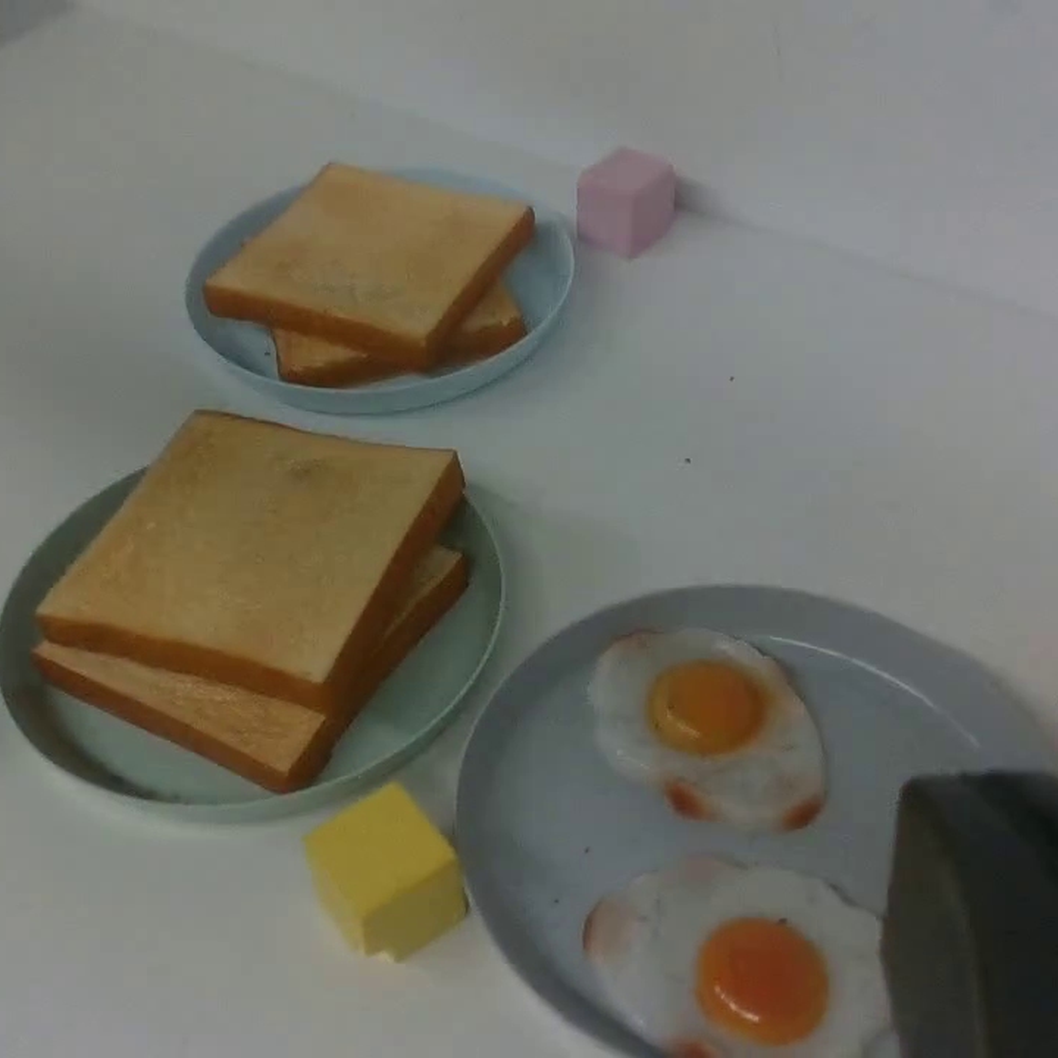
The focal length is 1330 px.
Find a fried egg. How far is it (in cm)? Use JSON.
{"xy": [706, 729], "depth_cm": 44.0}
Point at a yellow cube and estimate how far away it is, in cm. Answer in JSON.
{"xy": [387, 872], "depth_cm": 38.5}
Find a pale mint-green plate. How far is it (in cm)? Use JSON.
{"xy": [99, 747], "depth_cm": 46.8}
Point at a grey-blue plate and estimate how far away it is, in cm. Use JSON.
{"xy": [235, 340], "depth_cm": 62.3}
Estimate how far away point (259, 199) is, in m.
0.730
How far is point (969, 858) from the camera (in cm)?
9.2
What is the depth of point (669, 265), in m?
0.652
